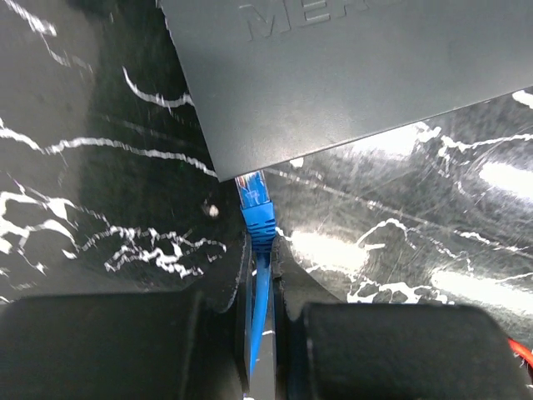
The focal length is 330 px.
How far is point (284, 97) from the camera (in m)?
0.12
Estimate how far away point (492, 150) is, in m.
0.17
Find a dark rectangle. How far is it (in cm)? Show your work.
Pixel: (293, 78)
Edge pixels: (191, 90), (514, 90)
Apparent size = 514 − 191 = 323 px
Physical size ≈ 12.2 cm
Depth = focal length × physical size ÷ apparent size = 330 × 12.2 ÷ 323 = 12.5 cm
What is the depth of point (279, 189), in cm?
16.4
